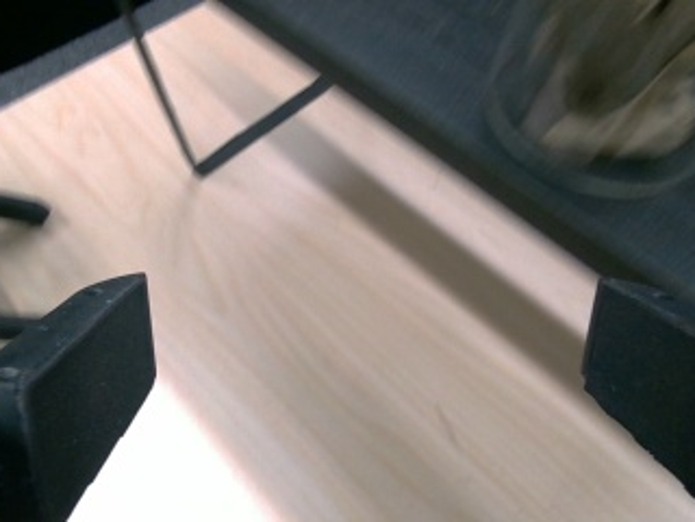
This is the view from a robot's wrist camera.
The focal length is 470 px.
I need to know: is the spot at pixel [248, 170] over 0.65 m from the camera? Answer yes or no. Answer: no
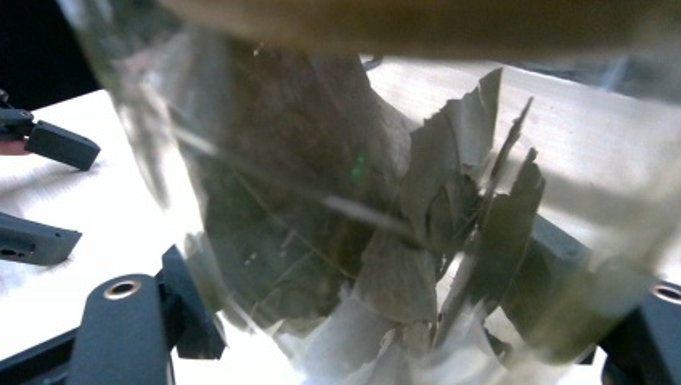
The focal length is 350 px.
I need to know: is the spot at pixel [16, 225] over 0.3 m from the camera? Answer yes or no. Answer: no
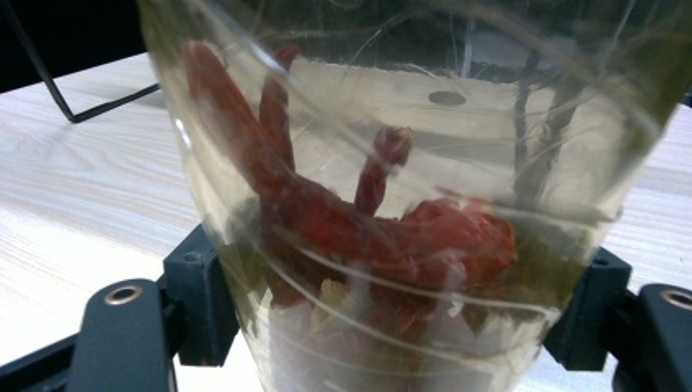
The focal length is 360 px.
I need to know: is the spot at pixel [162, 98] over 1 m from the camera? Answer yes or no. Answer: no
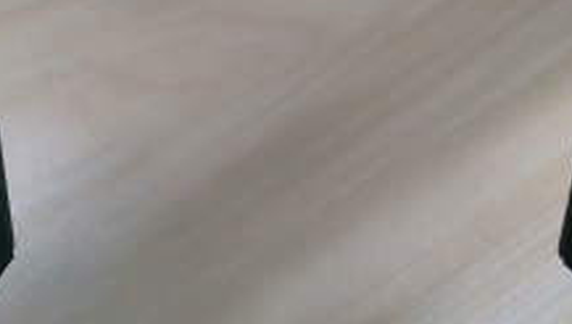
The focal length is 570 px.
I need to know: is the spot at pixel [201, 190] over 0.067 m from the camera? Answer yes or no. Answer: yes
